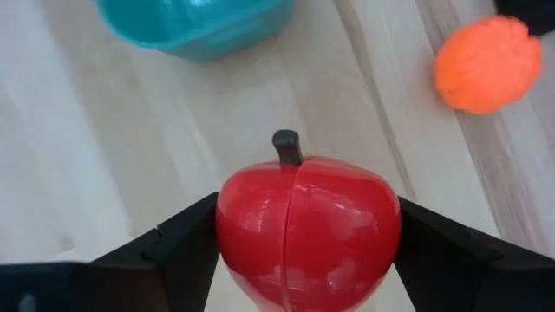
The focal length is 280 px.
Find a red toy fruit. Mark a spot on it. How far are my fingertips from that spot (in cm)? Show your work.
Where the fingertips would meet: pixel (305, 207), depth ≈ 11.0 cm
Red toy fruit: pixel (309, 215), depth ≈ 7.2 cm
Forward = object depth - fingertip depth = 7.2 - 11.0 = -3.8 cm
Right of the fingertips ≈ -0.3 cm
Down from the fingertips ≈ -0.5 cm
Straight-line distance = sqrt(forward^2 + right^2 + down^2) = sqrt((-3.8)^2 + (-0.3)^2 + (-0.5)^2) = 3.8 cm
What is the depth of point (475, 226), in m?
0.183
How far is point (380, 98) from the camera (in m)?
0.183
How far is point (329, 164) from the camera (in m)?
0.086
